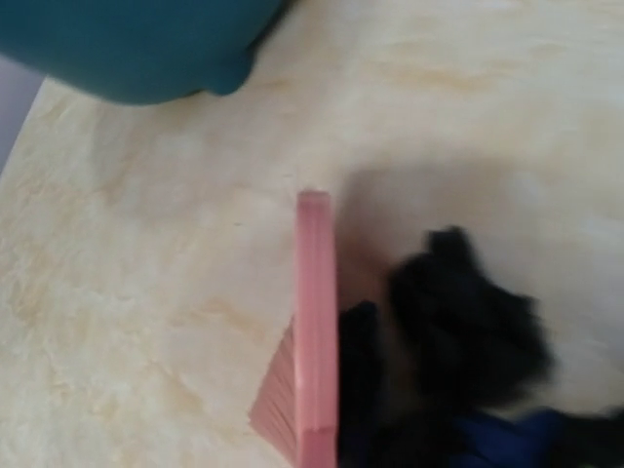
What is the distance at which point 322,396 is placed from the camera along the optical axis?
0.347ft

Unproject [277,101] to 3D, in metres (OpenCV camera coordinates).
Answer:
(-0.017, -0.074, 0.274)

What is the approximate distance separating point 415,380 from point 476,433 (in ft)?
0.116

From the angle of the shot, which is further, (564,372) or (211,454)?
(211,454)

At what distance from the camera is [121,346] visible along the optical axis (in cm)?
29.6

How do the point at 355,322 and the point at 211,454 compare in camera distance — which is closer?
the point at 355,322

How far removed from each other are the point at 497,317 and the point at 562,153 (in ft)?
0.223

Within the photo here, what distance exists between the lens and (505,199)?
18.2 centimetres

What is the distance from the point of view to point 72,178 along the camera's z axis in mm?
405

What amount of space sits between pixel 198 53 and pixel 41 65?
0.093 meters

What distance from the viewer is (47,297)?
374 millimetres

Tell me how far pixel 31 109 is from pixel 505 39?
536mm

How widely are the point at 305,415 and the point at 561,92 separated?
0.516 feet

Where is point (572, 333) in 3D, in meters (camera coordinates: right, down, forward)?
(0.090, 0.034, 0.154)

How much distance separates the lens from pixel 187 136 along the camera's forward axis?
0.316 m

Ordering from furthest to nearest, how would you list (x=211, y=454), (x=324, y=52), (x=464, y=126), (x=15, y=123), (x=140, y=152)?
1. (x=15, y=123)
2. (x=140, y=152)
3. (x=324, y=52)
4. (x=211, y=454)
5. (x=464, y=126)

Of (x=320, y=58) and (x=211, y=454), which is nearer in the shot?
(x=211, y=454)

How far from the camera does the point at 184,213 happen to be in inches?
11.57

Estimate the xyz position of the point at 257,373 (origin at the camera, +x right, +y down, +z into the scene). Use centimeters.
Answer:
(-2.3, 6.6, 22.9)

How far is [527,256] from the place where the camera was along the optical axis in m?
0.171

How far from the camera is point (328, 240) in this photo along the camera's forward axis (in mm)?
123

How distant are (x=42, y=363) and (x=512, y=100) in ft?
1.198

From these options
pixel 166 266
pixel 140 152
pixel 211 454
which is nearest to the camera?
pixel 211 454
